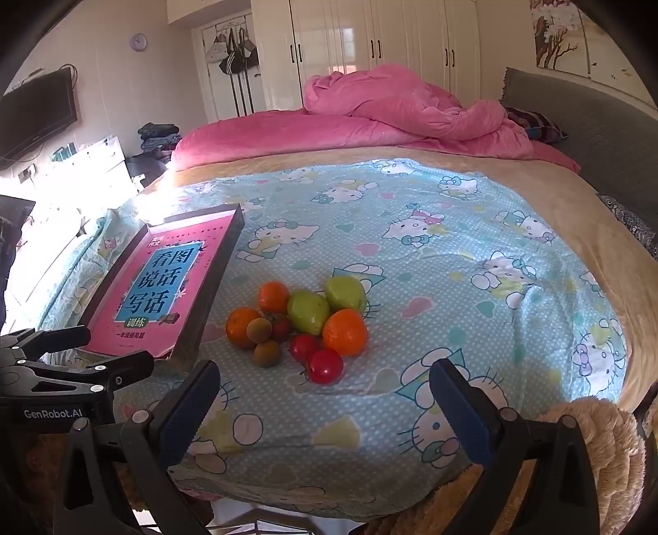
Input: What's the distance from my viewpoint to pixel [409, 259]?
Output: 0.318 m
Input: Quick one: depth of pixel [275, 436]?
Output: 0.176 m
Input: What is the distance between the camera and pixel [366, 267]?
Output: 0.315 m
